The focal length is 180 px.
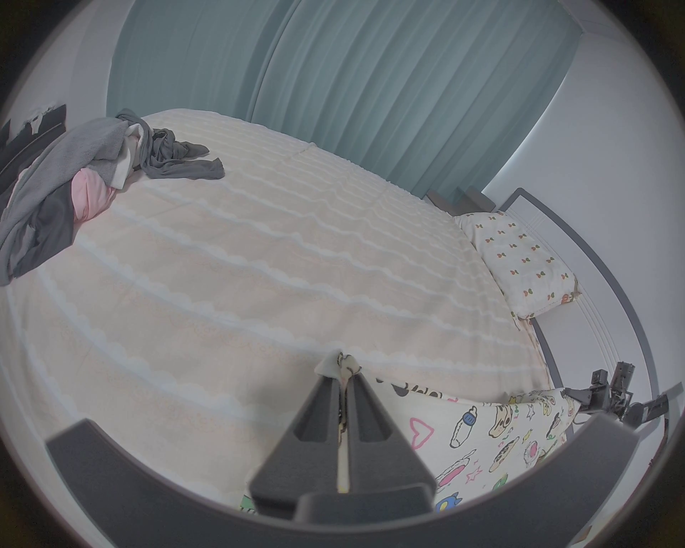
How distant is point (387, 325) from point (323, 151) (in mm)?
799

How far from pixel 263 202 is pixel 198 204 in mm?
113

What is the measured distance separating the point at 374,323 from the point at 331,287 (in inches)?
2.89

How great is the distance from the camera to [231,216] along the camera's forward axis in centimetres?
25.2

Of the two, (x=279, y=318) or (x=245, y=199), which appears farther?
(x=245, y=199)

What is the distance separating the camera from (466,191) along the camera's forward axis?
119.2 cm

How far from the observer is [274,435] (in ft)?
0.380

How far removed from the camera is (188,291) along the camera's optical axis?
158mm

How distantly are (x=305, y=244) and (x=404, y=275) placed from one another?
7.58 inches

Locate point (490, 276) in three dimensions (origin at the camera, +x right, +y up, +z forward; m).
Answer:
(0.613, -0.009, 0.632)

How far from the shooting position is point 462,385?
0.749ft

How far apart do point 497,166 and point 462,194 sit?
36.3 centimetres

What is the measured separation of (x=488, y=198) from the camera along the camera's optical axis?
1.020 m

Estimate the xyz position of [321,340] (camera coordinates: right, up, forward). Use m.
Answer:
(-0.022, -0.071, 0.192)

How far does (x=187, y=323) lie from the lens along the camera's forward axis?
5.54 inches

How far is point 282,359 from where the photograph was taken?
16.2 centimetres

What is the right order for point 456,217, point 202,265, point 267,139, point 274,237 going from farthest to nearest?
1. point 456,217
2. point 267,139
3. point 274,237
4. point 202,265

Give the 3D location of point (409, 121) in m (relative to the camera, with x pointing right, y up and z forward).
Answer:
(0.406, 0.912, 0.867)

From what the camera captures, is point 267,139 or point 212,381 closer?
point 212,381

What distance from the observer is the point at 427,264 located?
0.427 m

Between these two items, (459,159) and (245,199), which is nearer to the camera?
(245,199)

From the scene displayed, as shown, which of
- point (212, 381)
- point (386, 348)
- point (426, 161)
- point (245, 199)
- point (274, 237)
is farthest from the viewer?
point (426, 161)

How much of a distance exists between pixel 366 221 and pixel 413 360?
0.313 metres
